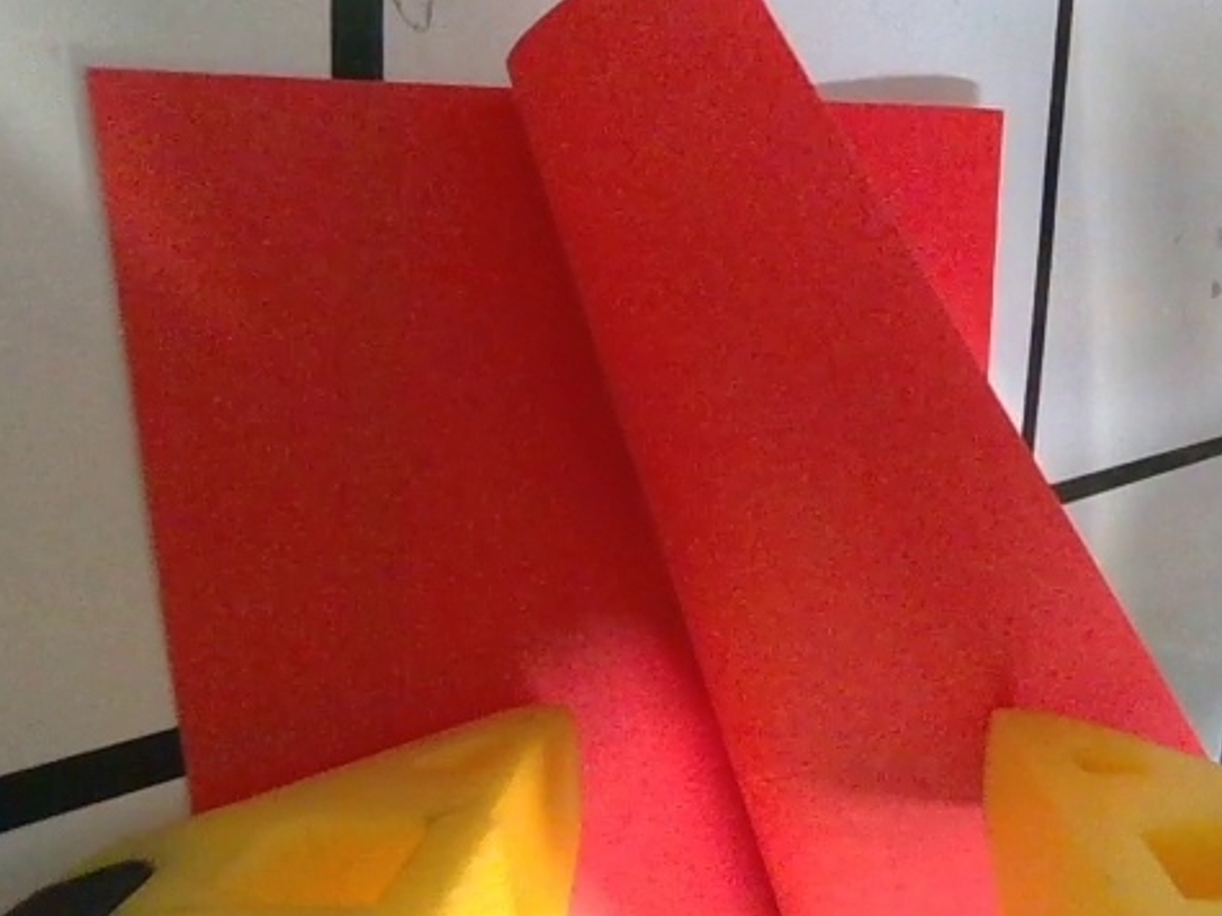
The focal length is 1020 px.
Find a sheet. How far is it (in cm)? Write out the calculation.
Location: (793, 407)
Edge pixels: (167, 634), (999, 409)
Apparent size = √((999 − 167)² + (634 − 409)²) = 862 px
Real size ≈ 6.4 cm
Distance = focal length × real size ÷ apparent size = 1020 × 6.4 ÷ 862 = 7.6 cm
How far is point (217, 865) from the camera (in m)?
0.06
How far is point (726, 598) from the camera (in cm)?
9.0
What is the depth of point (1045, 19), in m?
0.14
